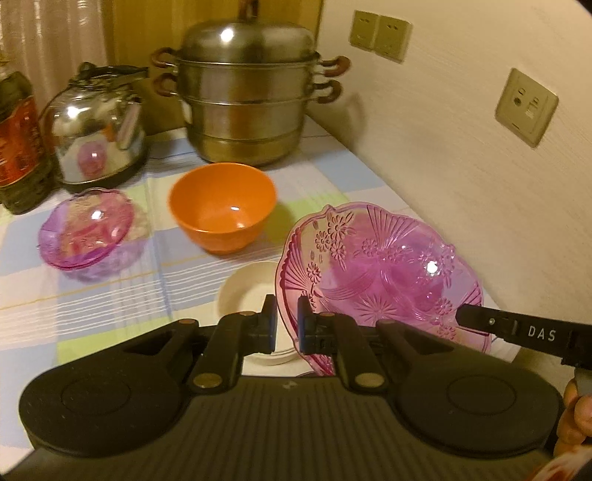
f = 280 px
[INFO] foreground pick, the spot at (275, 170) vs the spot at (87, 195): the spot at (87, 195)
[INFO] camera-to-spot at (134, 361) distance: 6.1 cm
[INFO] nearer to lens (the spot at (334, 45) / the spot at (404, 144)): the spot at (404, 144)
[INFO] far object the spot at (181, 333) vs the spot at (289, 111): the spot at (289, 111)
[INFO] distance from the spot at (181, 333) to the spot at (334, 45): 72.3 cm
